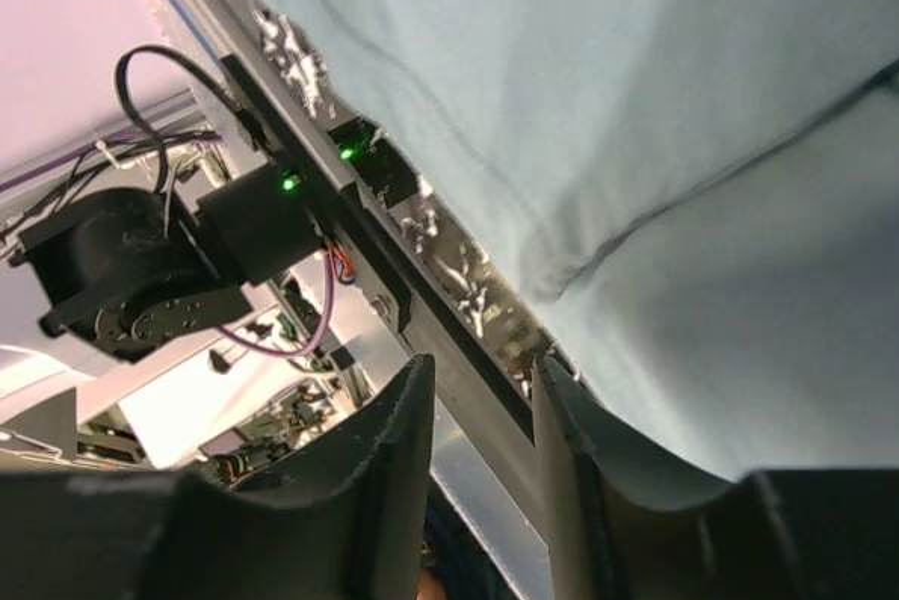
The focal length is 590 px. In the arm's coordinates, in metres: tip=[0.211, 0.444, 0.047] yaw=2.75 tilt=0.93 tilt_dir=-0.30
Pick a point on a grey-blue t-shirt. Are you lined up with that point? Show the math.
Grey-blue t-shirt: at (680, 97)
Where the gripper would land if it went straight down: (579, 295)
Error right in the image ≈ 0.015 m
Error up in the image ≈ 0.073 m
Image right, in the arm's axes = (cos(yaw), sin(yaw)) = (cos(2.75), sin(2.75)) = (-0.924, 0.382)
Image up, in the arm's axes = (-sin(yaw), cos(yaw)) = (-0.382, -0.924)
Move = error right × image right + error up × image up = 0.015 × (-0.924, 0.382) + 0.073 × (-0.382, -0.924) = (-0.042, -0.062) m
Goal = tip + move = (0.211, 0.444) + (-0.042, -0.062) = (0.169, 0.382) m
Length of the move = √((-0.042)² + (-0.062)²) = 0.075 m
Lined up (within 0.02 m)? 0.075 ≥ 0.02, so no
